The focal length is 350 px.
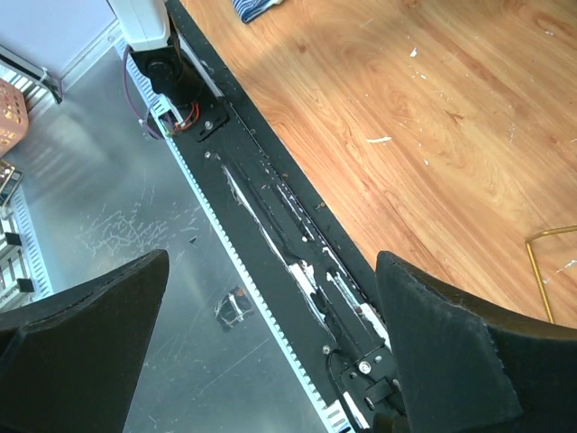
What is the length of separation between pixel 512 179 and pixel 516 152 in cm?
3.6

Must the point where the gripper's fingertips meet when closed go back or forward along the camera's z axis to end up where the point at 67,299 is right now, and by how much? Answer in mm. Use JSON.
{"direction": "back", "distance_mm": 59}

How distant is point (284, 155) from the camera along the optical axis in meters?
0.54

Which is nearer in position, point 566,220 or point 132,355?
point 132,355

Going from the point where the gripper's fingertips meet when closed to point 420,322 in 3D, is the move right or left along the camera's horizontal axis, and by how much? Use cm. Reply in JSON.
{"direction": "right", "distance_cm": 4.6}

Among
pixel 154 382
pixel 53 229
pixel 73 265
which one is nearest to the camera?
pixel 154 382

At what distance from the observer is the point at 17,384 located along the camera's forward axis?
66mm

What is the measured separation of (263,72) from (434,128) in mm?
289

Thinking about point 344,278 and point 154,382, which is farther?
point 154,382

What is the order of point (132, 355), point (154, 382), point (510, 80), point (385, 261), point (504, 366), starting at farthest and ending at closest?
point (154, 382)
point (510, 80)
point (385, 261)
point (132, 355)
point (504, 366)

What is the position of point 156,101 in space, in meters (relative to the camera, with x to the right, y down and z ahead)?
(-0.242, -0.210, 0.651)

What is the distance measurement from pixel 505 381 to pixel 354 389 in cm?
40.3

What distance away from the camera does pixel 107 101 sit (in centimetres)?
70.3

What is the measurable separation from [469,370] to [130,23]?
51.1 cm

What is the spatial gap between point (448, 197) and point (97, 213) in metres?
0.59

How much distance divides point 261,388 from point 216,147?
368 millimetres

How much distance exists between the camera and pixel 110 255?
60.7 cm

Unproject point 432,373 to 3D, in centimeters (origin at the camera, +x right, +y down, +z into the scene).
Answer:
(4.0, 4.3, 9.4)

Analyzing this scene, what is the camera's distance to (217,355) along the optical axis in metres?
0.49

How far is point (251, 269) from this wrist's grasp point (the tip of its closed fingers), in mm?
364

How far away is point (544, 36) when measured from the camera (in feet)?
1.43

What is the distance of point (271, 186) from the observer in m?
0.53

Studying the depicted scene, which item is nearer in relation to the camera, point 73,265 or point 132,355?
point 132,355

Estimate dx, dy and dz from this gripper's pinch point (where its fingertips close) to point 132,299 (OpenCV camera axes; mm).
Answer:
(-44, 9, -34)

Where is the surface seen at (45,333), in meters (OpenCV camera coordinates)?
(-0.051, 0.025, 0.073)

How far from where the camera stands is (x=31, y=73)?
727mm

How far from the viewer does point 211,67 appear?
2.064 ft
